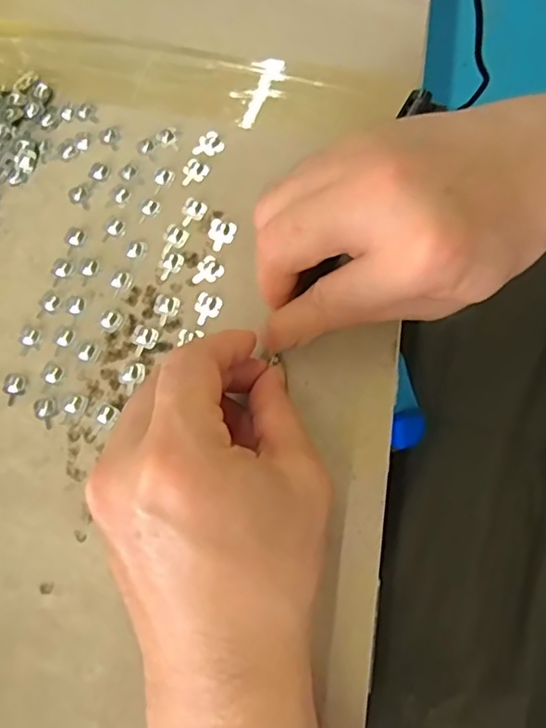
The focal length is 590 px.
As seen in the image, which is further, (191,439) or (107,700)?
(107,700)

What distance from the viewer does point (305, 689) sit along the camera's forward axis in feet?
0.67

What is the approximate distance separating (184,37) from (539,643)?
0.41 metres

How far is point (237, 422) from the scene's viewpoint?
0.27m

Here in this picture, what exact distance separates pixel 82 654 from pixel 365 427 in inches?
6.29

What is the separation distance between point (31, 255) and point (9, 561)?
14.9 cm

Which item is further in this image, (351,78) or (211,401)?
(351,78)

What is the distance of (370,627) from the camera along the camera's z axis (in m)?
0.27

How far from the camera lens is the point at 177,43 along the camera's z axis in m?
0.32

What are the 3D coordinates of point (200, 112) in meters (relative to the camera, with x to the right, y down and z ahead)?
(-0.041, -0.140, 0.312)

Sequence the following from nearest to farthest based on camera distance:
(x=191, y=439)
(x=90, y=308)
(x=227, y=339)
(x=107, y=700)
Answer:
1. (x=191, y=439)
2. (x=227, y=339)
3. (x=107, y=700)
4. (x=90, y=308)

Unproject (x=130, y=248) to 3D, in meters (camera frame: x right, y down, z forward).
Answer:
(-0.075, -0.061, 0.301)

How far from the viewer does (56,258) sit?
0.991 ft

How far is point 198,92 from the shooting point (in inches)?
12.36

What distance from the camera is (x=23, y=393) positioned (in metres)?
0.29

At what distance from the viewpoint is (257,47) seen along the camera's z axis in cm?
31.8

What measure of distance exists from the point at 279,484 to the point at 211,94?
0.22 m

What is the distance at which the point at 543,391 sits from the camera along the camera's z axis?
413 mm

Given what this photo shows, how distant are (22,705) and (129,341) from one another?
0.16 meters

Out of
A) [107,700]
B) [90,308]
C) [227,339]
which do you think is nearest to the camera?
[227,339]

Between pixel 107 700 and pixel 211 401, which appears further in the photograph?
pixel 107 700

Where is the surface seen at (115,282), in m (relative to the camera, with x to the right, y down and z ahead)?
(-0.081, -0.043, 0.297)

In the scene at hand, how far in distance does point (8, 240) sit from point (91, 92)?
9.6cm
